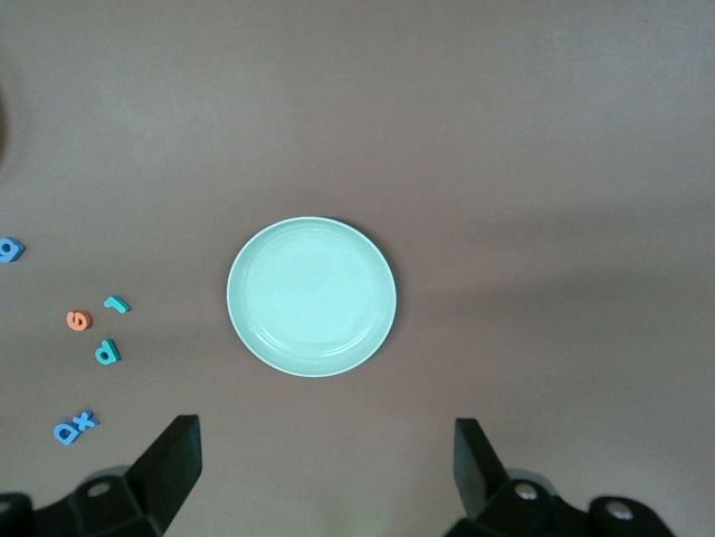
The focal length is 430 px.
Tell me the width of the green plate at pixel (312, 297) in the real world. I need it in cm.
20.1
